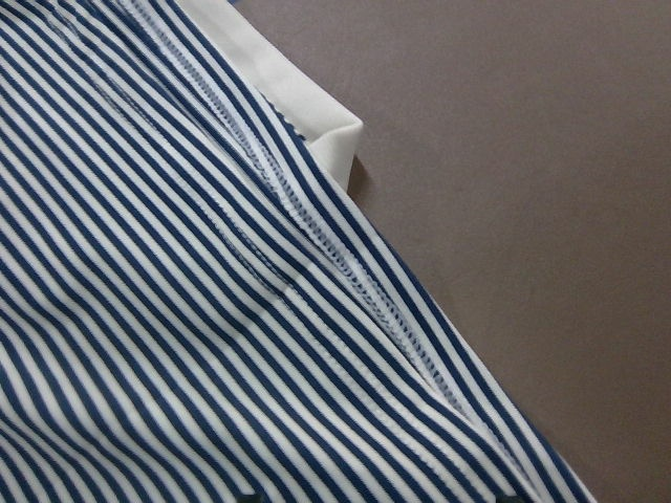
What is the true 3D distance from the point at x=629, y=485 to the collar at x=305, y=94?
Options: 81 cm | 9 cm | 39 cm | 19 cm
19 cm
Depth reading at the collar at x=305, y=94?
Options: 10 cm | 20 cm | 77 cm | 40 cm
20 cm
what is distance of the point at x=322, y=266 to the camera
Options: 13 cm | 18 cm | 26 cm
18 cm
The point at x=446, y=171 and the point at x=629, y=485: which is further from the camera?
Options: the point at x=629, y=485 | the point at x=446, y=171
the point at x=446, y=171
